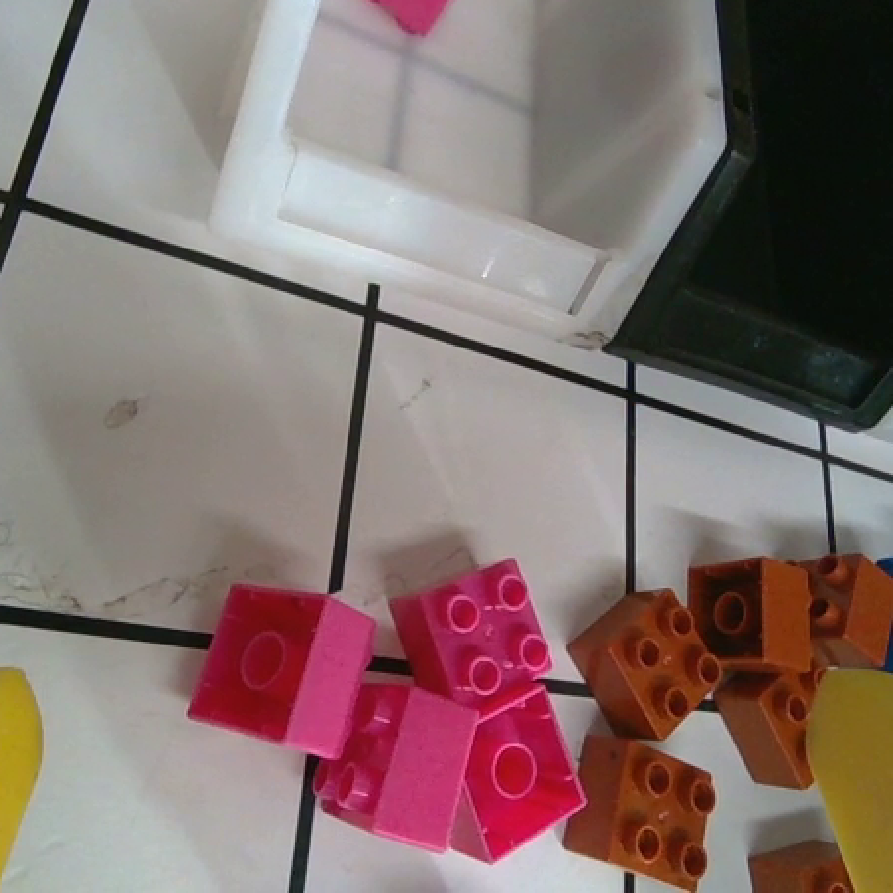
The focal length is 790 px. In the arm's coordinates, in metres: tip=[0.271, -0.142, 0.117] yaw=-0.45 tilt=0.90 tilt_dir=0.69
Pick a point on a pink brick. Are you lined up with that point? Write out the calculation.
Pink brick: at (288, 656)
Spot straight below the gripper: (219, 699)
Gap right in the picture: about 0.011 m
Gap up in the picture: about 0.010 m
Picture right, in the arm's axes = (cos(yaw), sin(yaw)) = (cos(-0.45), sin(-0.45)) = (0.900, -0.435)
Picture up, in the arm's axes = (-sin(yaw), cos(yaw)) = (0.435, 0.900)
Move = gap right * picture right + gap up * picture up = 0.011 * (0.900, -0.435) + 0.010 * (0.435, 0.900) = (0.014, 0.004) m
Target = tip + move = (0.271, -0.142) + (0.014, 0.004) = (0.285, -0.138) m
Length of the move = sqrt(0.014^2 + 0.004^2) = 0.015 m
Lined up (within 0.02 m)? 0.015 < 0.02, so yes
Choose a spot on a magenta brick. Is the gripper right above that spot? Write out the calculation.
Magenta brick: at (474, 640)
Spot straight below the gripper: (219, 699)
Gap right in the picture: about 0.063 m
Gap up in the picture: about 0.015 m
Picture right, in the arm's axes = (cos(yaw), sin(yaw)) = (cos(-0.45), sin(-0.45)) = (0.900, -0.435)
Picture up, in the arm's axes = (-sin(yaw), cos(yaw)) = (0.435, 0.900)
Move = gap right * picture right + gap up * picture up = 0.063 * (0.900, -0.435) + 0.015 * (0.435, 0.900) = (0.063, -0.014) m
Target = tip + move = (0.271, -0.142) + (0.063, -0.014) = (0.334, -0.156) m
Length of the move = sqrt(0.063^2 + (-0.014)^2) = 0.065 m
Lined up (within 0.02 m)? 0.065 >= 0.02, so no
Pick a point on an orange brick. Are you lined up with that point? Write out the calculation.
Orange brick: at (644, 664)
Spot straight below the gripper: (219, 699)
Gap right in the picture: about 0.119 m
Gap up in the picture: about 0.010 m
Picture right, in the arm's axes = (cos(yaw), sin(yaw)) = (cos(-0.45), sin(-0.45)) = (0.900, -0.435)
Picture up, in the arm's axes = (-sin(yaw), cos(yaw)) = (0.435, 0.900)
Move = gap right * picture right + gap up * picture up = 0.119 * (0.900, -0.435) + 0.010 * (0.435, 0.900) = (0.111, -0.043) m
Target = tip + move = (0.271, -0.142) + (0.111, -0.043) = (0.382, -0.185) m
Length of the move = sqrt(0.111^2 + (-0.043)^2) = 0.119 m
Lined up (within 0.02 m)? 0.119 >= 0.02, so no
